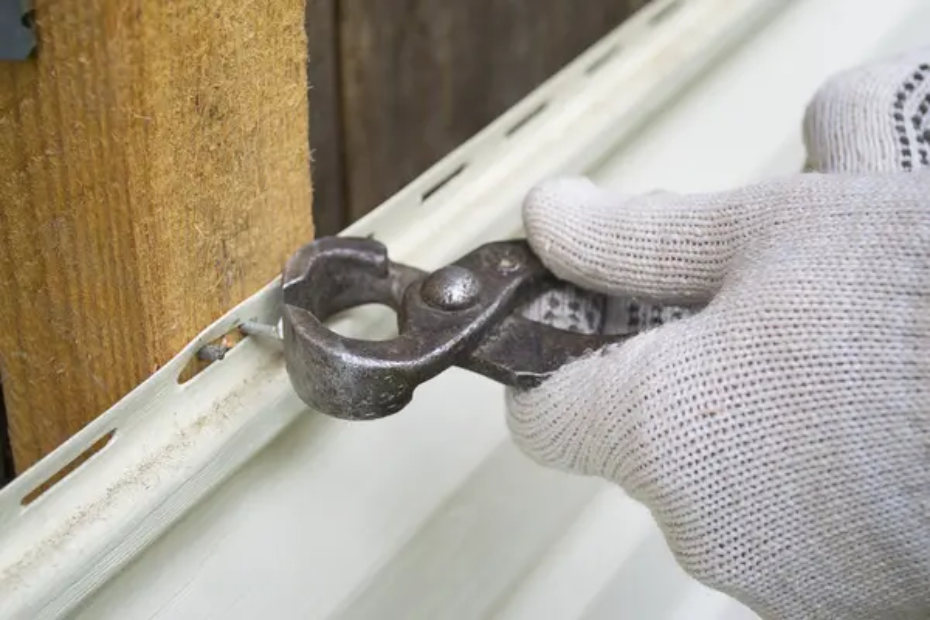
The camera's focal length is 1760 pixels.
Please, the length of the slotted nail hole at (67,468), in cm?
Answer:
about 2.9 cm
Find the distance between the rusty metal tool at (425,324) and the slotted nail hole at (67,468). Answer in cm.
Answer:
about 9.5 cm
